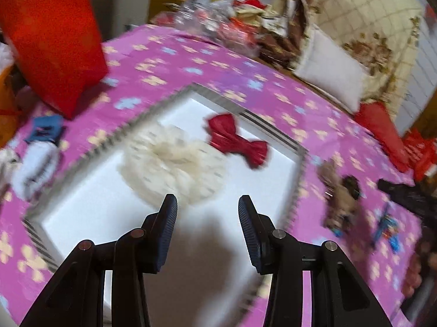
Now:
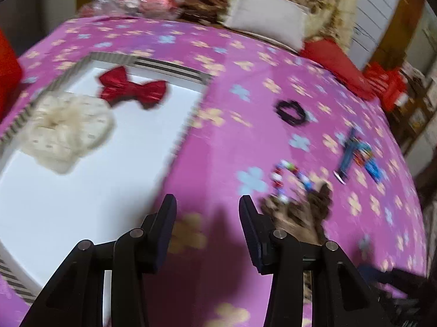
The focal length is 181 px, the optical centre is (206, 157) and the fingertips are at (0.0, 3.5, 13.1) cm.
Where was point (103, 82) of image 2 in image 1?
[213, 127]
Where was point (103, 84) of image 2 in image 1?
[211, 128]
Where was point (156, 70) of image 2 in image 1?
[258, 127]
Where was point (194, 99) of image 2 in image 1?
[290, 168]
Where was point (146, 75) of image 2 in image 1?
[250, 131]
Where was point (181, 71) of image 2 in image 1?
[280, 136]
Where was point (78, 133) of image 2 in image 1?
[197, 184]
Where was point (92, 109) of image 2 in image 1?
[210, 160]
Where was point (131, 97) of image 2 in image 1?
[239, 151]
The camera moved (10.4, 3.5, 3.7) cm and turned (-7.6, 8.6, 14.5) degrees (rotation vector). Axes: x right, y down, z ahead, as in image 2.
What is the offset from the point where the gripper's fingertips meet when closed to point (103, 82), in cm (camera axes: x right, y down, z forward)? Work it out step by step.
In image 1: (213, 127)
Lens distortion: too large to triangulate
Estimated depth ≈ 21.5 cm
Right of the camera ≈ -15.0 cm
Down from the camera ≈ -10.9 cm
Offset = (right, down, depth) − fingertips = (-15.0, -10.9, 21.5) − (0.0, 3.5, 13.1) = (-15.0, -14.4, 8.4) cm
Between the fingers? no
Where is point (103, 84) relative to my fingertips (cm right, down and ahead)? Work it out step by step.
In image 1: (211, 128)
Lens distortion: too large to triangulate
Estimated depth ≈ 21.7 cm
Right of the camera ≈ -15.1 cm
Down from the camera ≈ -10.7 cm
Offset = (right, down, depth) − fingertips = (-15.1, -10.7, 21.7) − (0.0, 3.5, 13.1) = (-15.1, -14.2, 8.6) cm
Between the fingers? no
